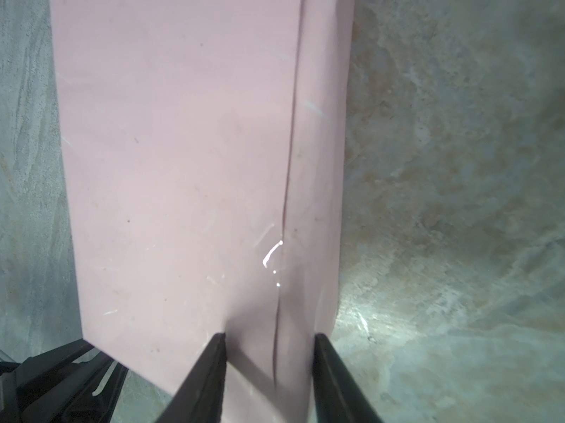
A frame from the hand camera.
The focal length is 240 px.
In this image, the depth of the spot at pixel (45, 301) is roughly 0.313 m.
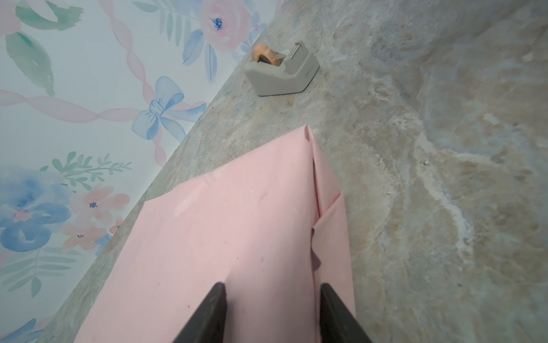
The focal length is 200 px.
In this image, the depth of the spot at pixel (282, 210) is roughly 0.096 m.
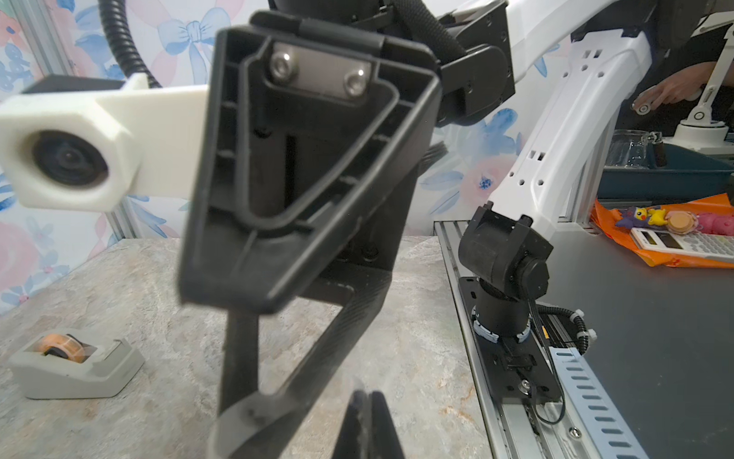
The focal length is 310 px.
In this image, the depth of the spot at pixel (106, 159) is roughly 0.108 m.
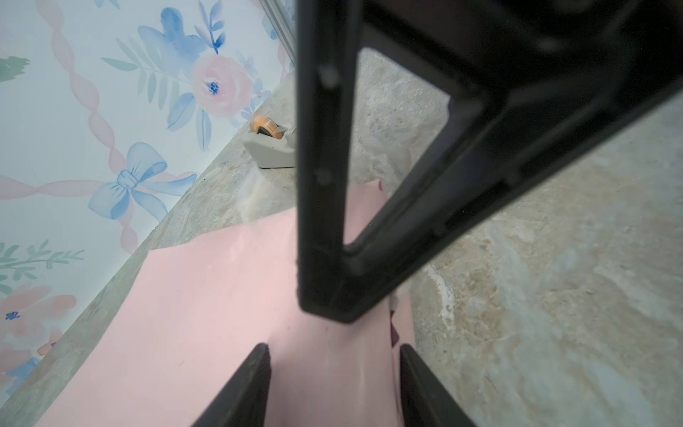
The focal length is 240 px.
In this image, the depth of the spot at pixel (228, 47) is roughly 0.560 m.
